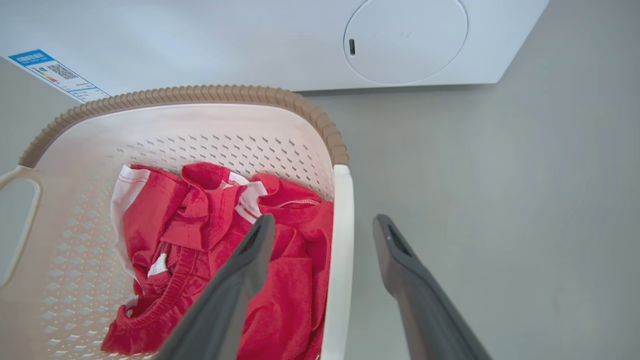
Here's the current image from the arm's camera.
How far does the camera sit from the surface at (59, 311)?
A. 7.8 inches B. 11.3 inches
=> A
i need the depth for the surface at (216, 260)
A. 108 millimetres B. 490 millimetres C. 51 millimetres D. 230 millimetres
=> D
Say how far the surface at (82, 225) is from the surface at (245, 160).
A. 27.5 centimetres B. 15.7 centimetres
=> B
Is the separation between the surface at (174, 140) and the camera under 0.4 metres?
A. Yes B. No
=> A
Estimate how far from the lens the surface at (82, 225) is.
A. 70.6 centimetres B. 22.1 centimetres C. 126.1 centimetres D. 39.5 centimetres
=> B
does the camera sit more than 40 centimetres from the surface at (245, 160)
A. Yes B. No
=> B
